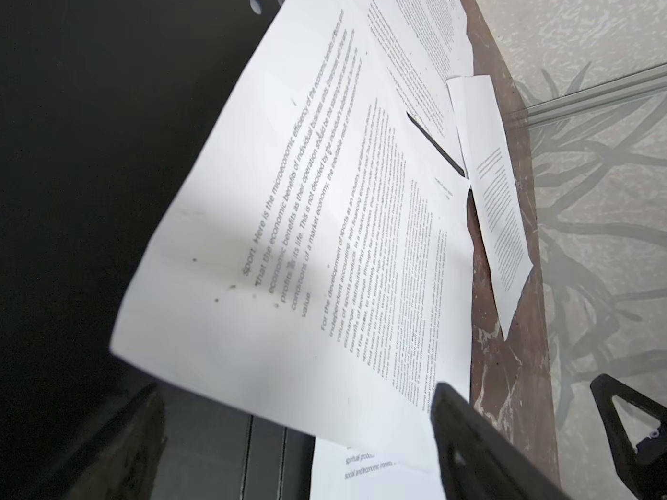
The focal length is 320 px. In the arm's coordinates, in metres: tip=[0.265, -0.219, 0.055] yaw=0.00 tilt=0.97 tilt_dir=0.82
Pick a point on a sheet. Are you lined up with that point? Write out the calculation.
Sheet: pixel (487, 160)
Going straight down, the gripper lands at: (210, 375)
Error right in the picture: about 0.402 m
Error up in the picture: about 0.183 m
Picture right, in the arm's axes = (cos(yaw), sin(yaw)) = (cos(0.00), sin(0.00)) = (1.000, 0.000)
Picture up, in the arm's axes = (-sin(yaw), cos(yaw)) = (0.000, 1.000)
Move = error right * picture right + error up * picture up = 0.402 * (1.000, 0.000) + 0.183 * (0.000, 1.000) = (0.402, 0.183) m
Goal = tip + move = (0.265, -0.219) + (0.402, 0.183) = (0.667, -0.036) m
Distance to move = sqrt(0.402^2 + 0.183^2) = 0.442 m
Lined up (within 0.02 m)? 0.442 >= 0.02, so no
